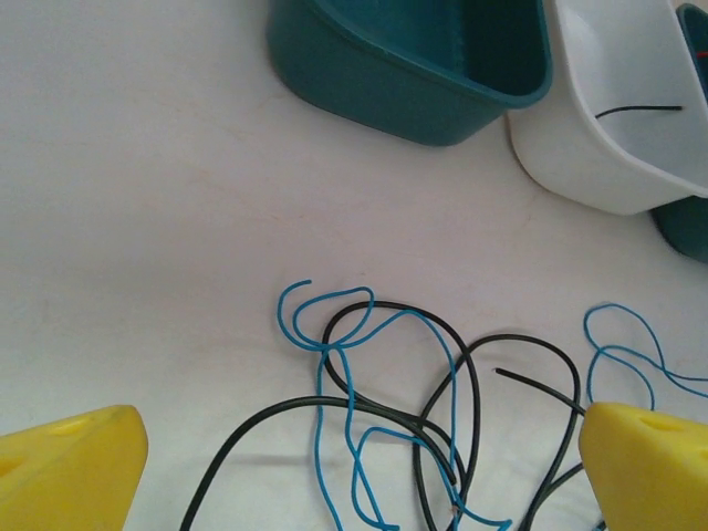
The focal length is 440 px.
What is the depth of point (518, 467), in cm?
22.9
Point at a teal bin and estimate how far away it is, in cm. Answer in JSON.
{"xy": [682, 220], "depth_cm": 34.5}
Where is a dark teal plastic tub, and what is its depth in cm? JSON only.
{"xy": [424, 71], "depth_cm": 20.1}
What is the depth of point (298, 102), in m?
0.242
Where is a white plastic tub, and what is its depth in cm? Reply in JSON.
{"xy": [621, 52], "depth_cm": 39.6}
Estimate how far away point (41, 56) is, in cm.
18.8
